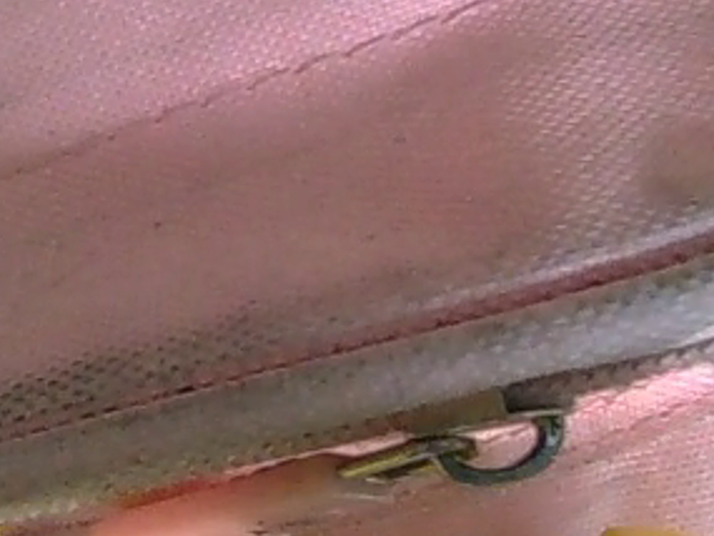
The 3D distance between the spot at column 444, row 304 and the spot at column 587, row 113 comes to 2 centimetres.
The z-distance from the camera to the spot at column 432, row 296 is 8 centimetres.
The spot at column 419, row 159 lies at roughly 9 centimetres from the camera.
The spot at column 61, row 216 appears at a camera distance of 9 centimetres.
